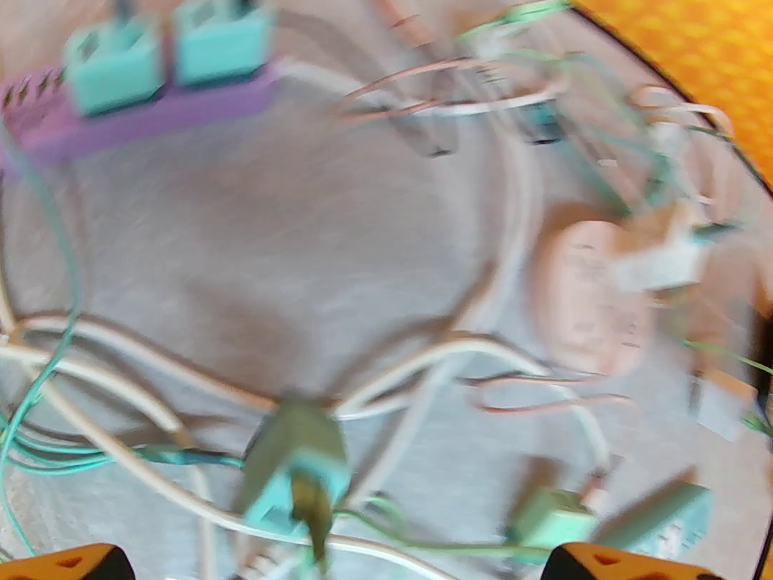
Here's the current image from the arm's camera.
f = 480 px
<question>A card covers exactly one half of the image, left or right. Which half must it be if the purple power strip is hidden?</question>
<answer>Left</answer>
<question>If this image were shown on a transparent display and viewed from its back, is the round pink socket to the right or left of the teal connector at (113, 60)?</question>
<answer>Left</answer>
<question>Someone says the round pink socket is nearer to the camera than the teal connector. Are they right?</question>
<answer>No</answer>
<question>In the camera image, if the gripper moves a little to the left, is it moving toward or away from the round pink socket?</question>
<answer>Away from</answer>
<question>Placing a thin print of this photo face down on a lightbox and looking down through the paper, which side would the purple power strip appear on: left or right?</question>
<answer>Right</answer>
